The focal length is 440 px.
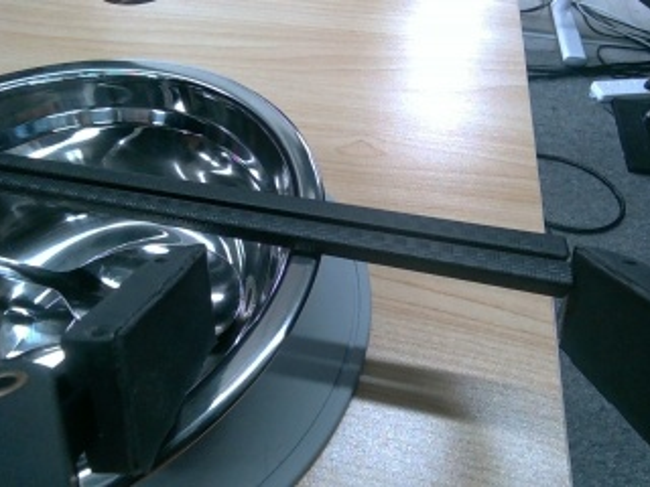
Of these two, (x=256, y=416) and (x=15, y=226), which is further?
(x=15, y=226)

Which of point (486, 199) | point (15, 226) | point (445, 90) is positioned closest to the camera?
point (15, 226)

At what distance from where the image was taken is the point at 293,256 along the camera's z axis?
0.102 metres

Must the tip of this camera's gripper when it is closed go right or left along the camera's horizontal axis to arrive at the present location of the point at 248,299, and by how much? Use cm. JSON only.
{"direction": "left", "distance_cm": 3.7}

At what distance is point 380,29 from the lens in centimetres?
26.3

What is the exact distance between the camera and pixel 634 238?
3.103ft

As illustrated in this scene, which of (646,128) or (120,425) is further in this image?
(646,128)

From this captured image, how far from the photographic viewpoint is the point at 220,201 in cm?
9.1

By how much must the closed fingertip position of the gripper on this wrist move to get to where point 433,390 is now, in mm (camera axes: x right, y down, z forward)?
(18, 38, 19)

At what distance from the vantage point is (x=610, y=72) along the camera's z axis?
1.331 metres

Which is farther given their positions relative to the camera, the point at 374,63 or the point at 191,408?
the point at 374,63

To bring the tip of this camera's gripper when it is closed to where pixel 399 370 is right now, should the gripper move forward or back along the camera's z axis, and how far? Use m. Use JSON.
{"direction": "forward", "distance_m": 0.024}

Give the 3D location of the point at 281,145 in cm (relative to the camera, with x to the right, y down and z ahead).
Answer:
(-1.2, -2.8, 12.6)

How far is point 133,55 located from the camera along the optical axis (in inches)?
9.76

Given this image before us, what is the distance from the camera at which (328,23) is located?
268 millimetres

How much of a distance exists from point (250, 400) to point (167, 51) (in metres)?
0.206

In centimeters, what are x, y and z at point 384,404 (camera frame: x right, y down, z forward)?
(1.8, 4.7, 12.9)

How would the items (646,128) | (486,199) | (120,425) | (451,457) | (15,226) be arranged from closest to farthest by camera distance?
(120,425) → (451,457) → (15,226) → (486,199) → (646,128)

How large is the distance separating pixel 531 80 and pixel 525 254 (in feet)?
4.844

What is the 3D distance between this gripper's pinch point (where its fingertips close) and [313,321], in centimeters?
4.0

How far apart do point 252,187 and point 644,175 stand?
4.089ft

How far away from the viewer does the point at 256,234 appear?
0.316ft

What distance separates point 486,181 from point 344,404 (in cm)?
11.2

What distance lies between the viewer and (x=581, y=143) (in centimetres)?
114.1

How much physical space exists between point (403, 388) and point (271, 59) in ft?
0.623

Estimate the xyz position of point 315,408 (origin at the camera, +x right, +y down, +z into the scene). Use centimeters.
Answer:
(-0.2, 4.7, 12.6)

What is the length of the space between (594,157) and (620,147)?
0.096m
